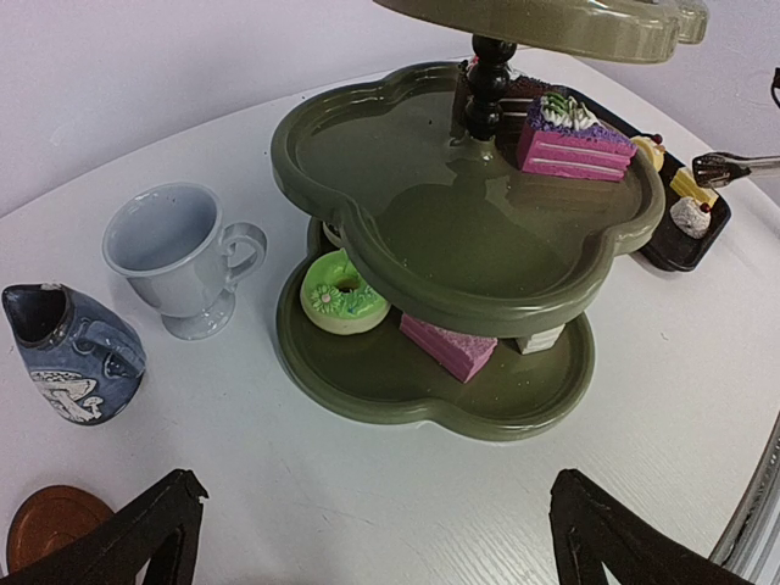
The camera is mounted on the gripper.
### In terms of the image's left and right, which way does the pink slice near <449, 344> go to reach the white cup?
Left.

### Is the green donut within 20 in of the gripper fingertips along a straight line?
Yes.

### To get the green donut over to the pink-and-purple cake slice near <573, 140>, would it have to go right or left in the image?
Right.

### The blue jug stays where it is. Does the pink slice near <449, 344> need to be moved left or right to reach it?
Left.

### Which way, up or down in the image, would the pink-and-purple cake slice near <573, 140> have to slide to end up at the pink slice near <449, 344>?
Down.

